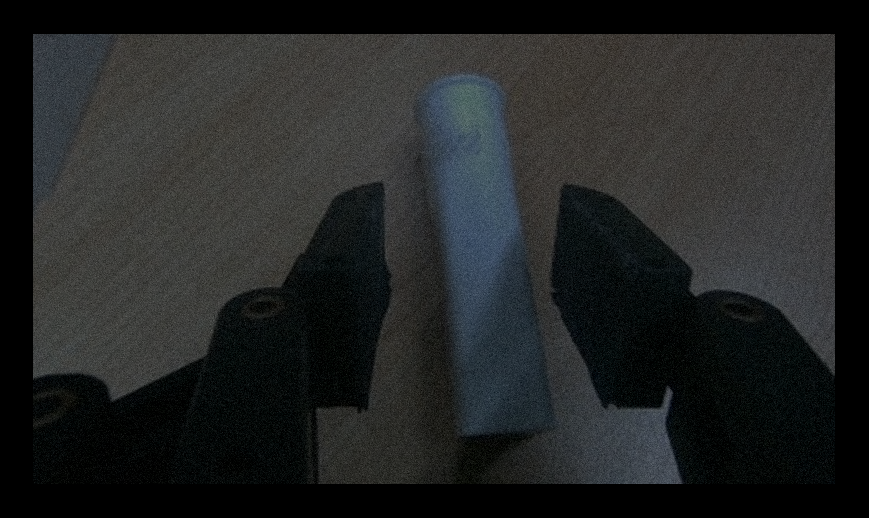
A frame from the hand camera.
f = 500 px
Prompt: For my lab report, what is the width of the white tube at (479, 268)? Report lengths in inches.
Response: around 0.7 in

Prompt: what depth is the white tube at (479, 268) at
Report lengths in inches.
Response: around 4.1 in

